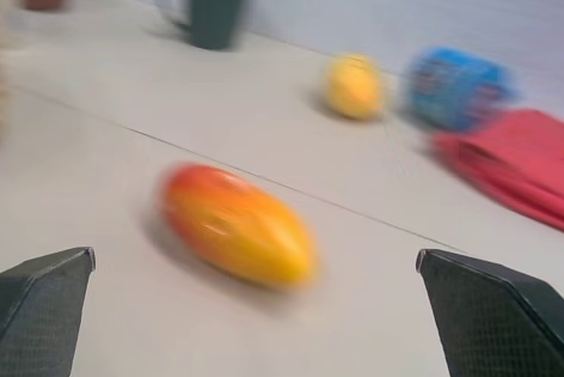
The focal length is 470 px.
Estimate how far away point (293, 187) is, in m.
0.374
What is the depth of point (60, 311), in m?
0.083
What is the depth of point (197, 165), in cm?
28.5
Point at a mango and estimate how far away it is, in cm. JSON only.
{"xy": [234, 224], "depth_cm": 25.2}
